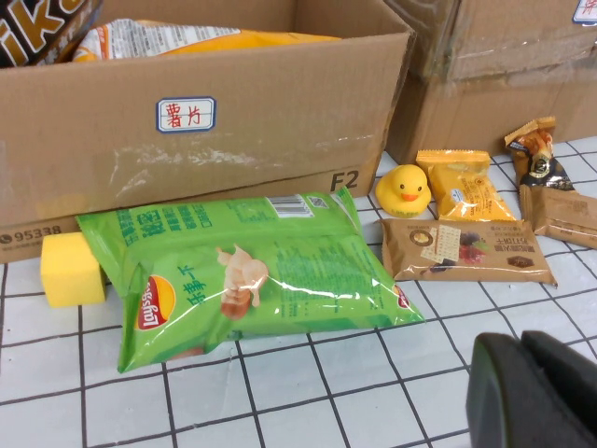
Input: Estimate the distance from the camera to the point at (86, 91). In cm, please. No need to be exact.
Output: 33
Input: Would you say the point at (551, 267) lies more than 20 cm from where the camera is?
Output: yes
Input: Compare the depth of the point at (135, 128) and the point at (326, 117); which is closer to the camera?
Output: point at (135, 128)
